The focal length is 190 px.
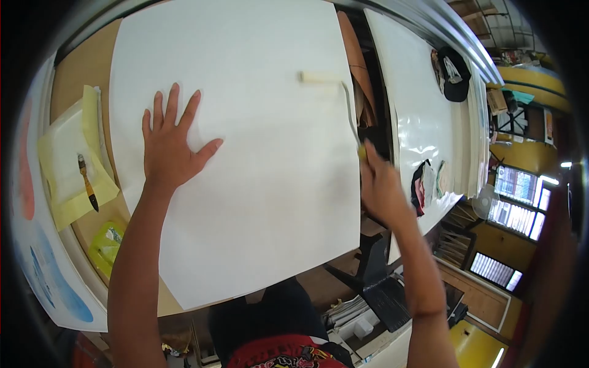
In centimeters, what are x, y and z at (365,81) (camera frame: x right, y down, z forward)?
(18.5, -30.6, 42.4)

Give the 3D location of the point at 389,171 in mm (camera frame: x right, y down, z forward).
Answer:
(150, -36, 278)

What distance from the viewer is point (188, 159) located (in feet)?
0.851

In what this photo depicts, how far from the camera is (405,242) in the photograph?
0.856 ft

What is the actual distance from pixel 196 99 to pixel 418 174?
2.025ft

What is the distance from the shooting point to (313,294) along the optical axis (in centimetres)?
135.2

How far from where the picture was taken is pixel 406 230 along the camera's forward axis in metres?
0.262

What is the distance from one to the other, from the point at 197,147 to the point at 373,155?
1.039ft

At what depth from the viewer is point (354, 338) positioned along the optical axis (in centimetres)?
138.9

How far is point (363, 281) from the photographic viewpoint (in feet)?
3.587

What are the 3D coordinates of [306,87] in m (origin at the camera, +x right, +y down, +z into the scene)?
(0.018, -0.213, 0.336)

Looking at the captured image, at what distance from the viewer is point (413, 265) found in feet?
0.823

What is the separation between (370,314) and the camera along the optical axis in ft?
5.049

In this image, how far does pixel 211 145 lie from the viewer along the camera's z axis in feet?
0.941

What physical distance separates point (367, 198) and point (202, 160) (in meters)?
0.287
